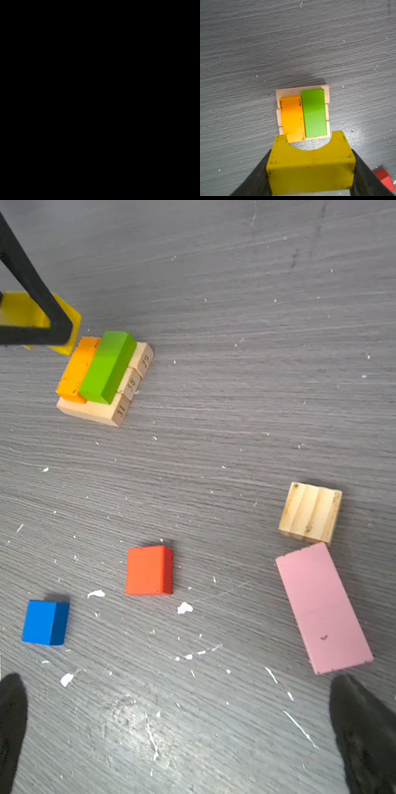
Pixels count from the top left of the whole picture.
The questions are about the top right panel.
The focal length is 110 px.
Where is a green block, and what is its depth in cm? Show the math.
Pixel: (314, 113)
Edge pixels: (312, 89), (316, 136)
Span in pixels = sqrt((316 - 312)^2 + (136 - 89)^2) = 47 px
Real span: about 5.9 cm
Distance = focal length * real span / span in pixels = 110 * 5.9 / 47 = 13.8 cm
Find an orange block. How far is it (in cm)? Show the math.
Pixel: (292, 116)
Edge pixels: (290, 96), (295, 141)
Span in pixels = sqrt((295 - 290)^2 + (141 - 96)^2) = 45 px
Real span: about 5.7 cm
Distance = focal length * real span / span in pixels = 110 * 5.7 / 45 = 13.9 cm
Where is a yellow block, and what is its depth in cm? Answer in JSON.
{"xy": [310, 167], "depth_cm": 6.7}
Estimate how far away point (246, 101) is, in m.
0.163
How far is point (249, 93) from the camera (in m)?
0.162
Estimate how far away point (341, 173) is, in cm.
7.1
